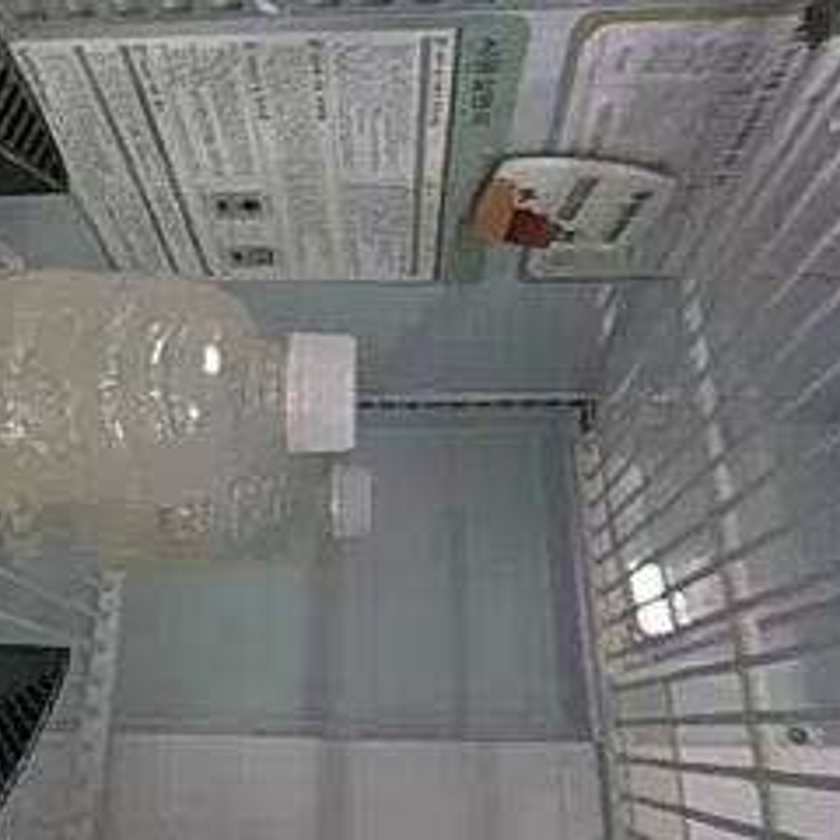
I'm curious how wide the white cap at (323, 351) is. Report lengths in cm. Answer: Close to 1.7 centimeters.
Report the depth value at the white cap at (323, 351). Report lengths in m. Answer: Maybe 0.191 meters.
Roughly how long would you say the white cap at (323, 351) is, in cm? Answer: 2.9 centimeters.
